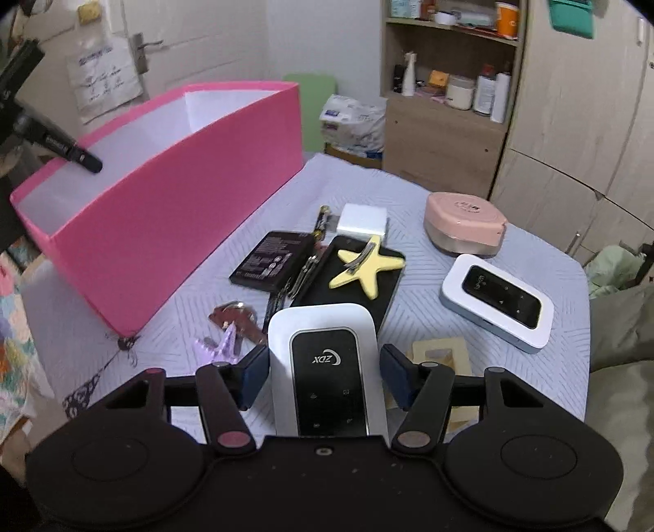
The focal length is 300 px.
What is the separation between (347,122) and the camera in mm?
1201

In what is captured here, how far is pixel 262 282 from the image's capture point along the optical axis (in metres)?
0.216

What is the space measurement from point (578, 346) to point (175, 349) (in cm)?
31.4

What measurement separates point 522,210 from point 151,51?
62.68 inches

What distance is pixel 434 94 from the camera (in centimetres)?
92.0

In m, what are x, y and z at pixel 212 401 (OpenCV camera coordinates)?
(-0.028, 0.030, 0.071)

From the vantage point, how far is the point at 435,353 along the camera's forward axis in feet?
0.528

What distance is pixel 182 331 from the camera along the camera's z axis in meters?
0.205

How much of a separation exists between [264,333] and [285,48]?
172.6 centimetres

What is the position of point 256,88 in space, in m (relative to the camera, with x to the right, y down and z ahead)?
(-0.078, -0.229, 0.300)

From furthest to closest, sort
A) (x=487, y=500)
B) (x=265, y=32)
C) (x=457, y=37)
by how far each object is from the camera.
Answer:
(x=265, y=32)
(x=457, y=37)
(x=487, y=500)

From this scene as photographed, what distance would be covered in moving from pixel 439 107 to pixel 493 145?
231 mm

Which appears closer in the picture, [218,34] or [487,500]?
[487,500]

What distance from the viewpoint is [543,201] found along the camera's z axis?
2.614 feet

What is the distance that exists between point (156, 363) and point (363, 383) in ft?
0.499

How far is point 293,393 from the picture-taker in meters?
0.116

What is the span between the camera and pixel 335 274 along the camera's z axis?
8.58 inches

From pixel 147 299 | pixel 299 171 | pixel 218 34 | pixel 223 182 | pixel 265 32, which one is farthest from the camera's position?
pixel 265 32

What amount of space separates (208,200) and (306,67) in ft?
5.110

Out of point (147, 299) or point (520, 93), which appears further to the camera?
point (520, 93)

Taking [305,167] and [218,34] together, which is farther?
[218,34]

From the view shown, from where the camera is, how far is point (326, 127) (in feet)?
4.173

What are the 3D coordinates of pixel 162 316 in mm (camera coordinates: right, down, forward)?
(-124, 26, 214)
